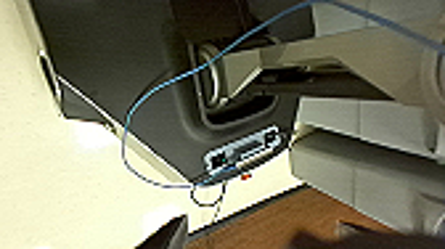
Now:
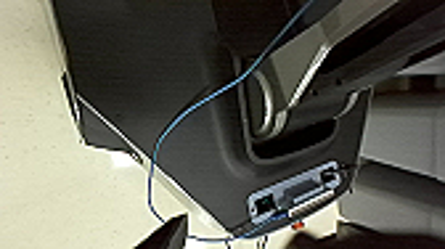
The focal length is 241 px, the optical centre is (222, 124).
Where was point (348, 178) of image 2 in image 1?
[287, 139]
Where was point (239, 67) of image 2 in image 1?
[193, 51]
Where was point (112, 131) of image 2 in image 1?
[88, 104]
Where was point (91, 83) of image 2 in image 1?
[69, 65]
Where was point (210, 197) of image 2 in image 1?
[174, 155]
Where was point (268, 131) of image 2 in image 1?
[217, 102]
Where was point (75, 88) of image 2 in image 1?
[55, 71]
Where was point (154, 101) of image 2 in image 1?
[124, 80]
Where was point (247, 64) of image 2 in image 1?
[200, 50]
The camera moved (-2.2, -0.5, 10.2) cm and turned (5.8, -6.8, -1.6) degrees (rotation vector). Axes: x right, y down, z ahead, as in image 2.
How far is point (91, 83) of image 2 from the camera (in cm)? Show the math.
In image 1: (69, 65)
Lens distortion: small
With the camera's turn undone = (69, 65) rotated by (-5.8, 6.8, 1.6) degrees = (110, 90)
Parallax in x = 110 - 91 = 19 px
Pixels from centre = 110 - 222 = -112 px
Depth = (focal length × move right - pixels from centre × move ahead) / parallax = (241 × (-2.2) - (-112) × 10.2) / 19 = (-530.2 - (-1142.4)) / 19 = 612.2 / 19 = 32.2 cm
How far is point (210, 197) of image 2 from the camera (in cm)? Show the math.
In image 1: (174, 155)
Lens distortion: small
With the camera's turn undone = (174, 155) rotated by (-5.8, 6.8, 1.6) degrees = (201, 179)
Parallax in y = 179 - 197 = -18 px
Pixels from centre = 179 - 124 = 55 px
Depth = (focal length × move down - pixels from centre × move ahead) / parallax = (241 × (-0.5) - 55 × 10.2) / (-18) = (-120.5 - 561) / (-18) = -681.5 / (-18) = 37.9 cm
